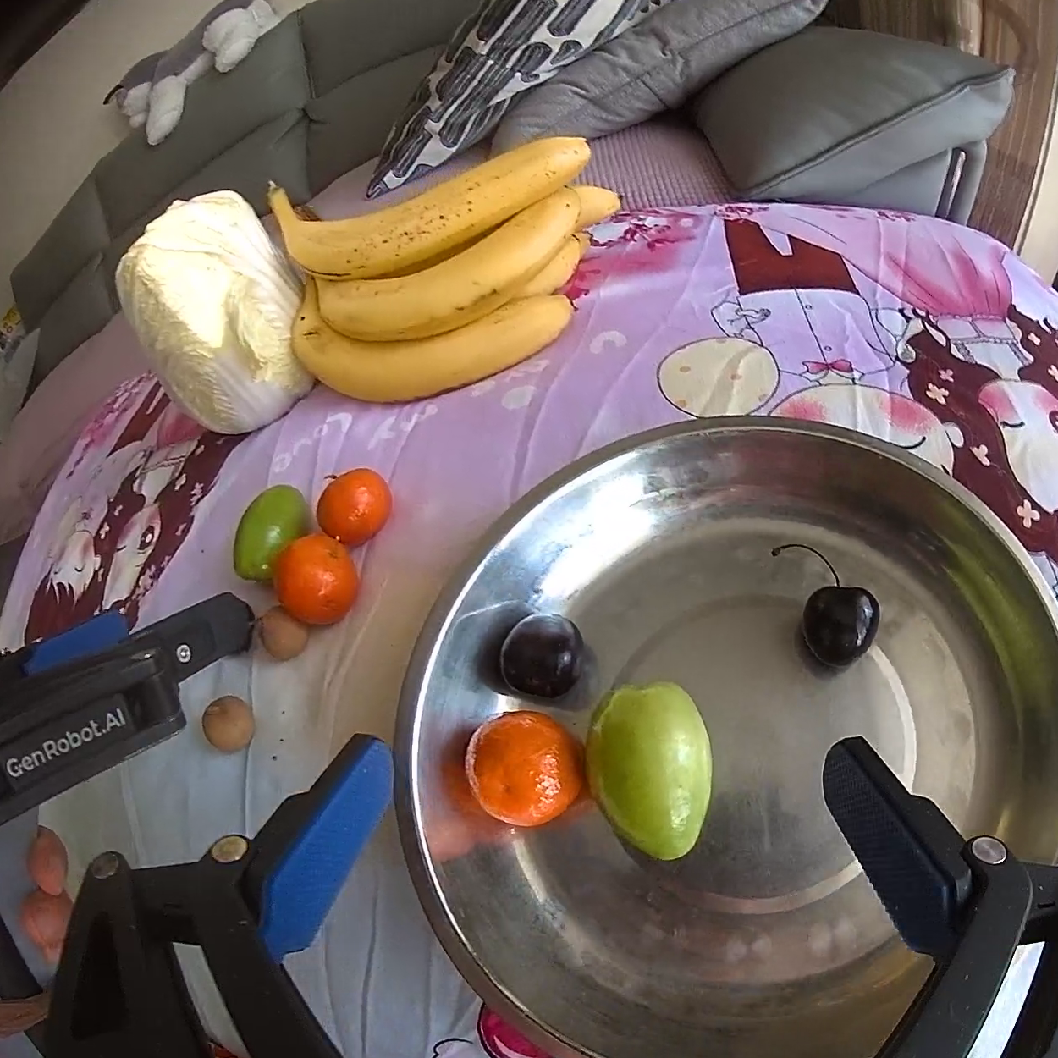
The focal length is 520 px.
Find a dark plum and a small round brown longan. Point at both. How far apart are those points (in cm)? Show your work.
Dark plum: at (544, 647), depth: about 17.1 cm
Small round brown longan: at (229, 724), depth: about 18.0 cm
Offset across the image: about 15.0 cm
Depth offset = 18.0 - 17.1 = 0.9 cm
Total distance = sqrt(offset across the image^2 + depth offset^2) = sqrt(15.0^2 + 0.9^2) = 15.0 cm
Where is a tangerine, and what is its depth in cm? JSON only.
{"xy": [526, 774], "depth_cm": 14.6}
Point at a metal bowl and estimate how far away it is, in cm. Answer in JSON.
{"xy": [752, 961], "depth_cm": 13.2}
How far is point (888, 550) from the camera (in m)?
0.18
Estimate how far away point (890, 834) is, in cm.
7.5
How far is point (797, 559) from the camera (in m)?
0.19
